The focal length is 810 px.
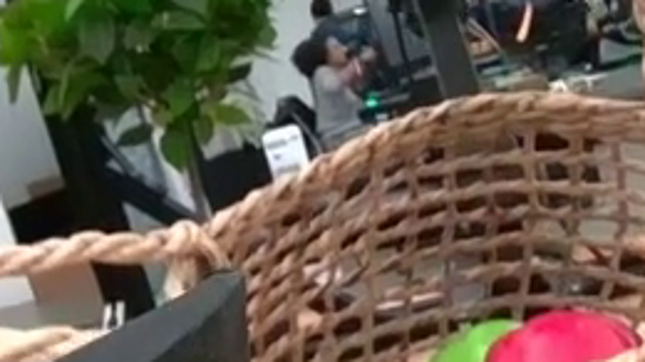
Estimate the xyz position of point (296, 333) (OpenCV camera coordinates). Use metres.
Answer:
(-0.012, 0.079, 0.426)

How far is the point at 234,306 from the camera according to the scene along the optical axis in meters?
0.101

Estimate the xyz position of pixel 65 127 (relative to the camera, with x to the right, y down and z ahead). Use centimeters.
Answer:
(-21.8, -4.7, 74.5)

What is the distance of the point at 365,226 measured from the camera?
1.442 feet

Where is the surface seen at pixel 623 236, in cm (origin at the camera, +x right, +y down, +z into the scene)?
(17.1, 3.2, 43.4)

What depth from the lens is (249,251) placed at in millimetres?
385

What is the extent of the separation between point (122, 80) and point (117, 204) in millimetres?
178

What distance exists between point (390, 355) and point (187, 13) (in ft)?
0.975

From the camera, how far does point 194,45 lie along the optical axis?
2.035 ft

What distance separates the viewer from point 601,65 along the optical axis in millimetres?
1402

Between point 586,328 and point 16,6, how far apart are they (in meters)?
0.518

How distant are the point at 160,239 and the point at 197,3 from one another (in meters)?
0.316

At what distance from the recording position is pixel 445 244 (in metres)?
0.449

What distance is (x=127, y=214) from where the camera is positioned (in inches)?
30.90

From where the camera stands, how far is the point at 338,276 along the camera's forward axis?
1.434 ft

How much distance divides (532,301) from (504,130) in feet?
0.332

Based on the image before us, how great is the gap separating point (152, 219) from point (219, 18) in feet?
0.802

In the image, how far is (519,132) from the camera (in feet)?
1.411
